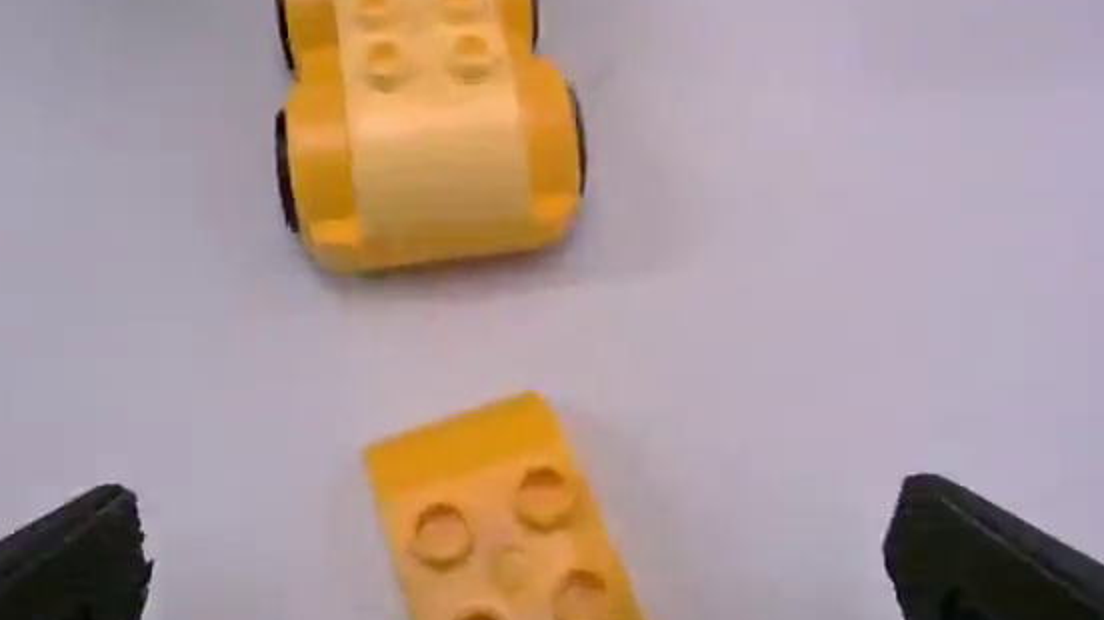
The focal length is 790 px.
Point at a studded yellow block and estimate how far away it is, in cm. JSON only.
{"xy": [527, 619], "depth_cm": 11.1}
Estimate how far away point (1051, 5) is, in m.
0.236
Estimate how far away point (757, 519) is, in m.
0.142
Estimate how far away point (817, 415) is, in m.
0.155
